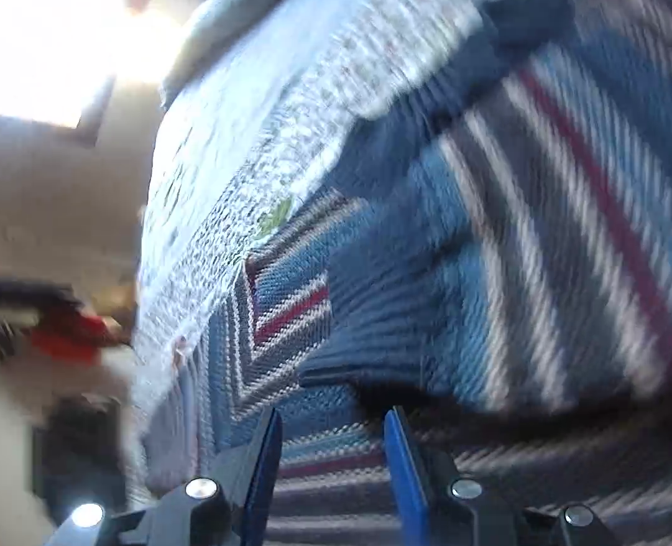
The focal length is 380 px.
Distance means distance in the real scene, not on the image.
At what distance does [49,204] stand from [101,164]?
0.497 metres

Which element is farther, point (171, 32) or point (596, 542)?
point (171, 32)

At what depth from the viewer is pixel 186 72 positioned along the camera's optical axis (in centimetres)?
97.1

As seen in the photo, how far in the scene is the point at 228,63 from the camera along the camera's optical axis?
773mm

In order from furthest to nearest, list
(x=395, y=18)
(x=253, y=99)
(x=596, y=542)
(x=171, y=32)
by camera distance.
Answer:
1. (x=171, y=32)
2. (x=253, y=99)
3. (x=395, y=18)
4. (x=596, y=542)

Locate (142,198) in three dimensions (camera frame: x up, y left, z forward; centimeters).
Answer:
(51.7, 123.1, 219.7)

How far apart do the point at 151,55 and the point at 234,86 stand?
4.493 feet

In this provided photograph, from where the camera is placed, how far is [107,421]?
161.7 centimetres

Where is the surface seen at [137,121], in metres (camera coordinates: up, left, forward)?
(0.887, 1.093, 1.812)

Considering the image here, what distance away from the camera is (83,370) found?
1.974 m

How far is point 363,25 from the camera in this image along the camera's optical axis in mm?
267

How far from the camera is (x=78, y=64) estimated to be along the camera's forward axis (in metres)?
1.456

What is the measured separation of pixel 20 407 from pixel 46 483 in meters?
0.549

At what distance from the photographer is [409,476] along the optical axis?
0.271 ft

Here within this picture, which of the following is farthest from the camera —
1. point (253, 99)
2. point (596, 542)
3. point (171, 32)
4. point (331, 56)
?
point (171, 32)

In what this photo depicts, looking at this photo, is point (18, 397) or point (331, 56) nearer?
point (331, 56)

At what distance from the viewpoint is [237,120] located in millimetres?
568

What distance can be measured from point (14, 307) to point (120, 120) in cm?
119.5

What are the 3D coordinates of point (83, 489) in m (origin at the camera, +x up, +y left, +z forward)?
(-1.048, 1.311, 1.398)

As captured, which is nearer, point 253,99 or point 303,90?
point 303,90

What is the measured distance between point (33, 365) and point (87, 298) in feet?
2.825

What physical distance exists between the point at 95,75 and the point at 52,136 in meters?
0.473

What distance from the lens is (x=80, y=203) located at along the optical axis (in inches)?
81.24
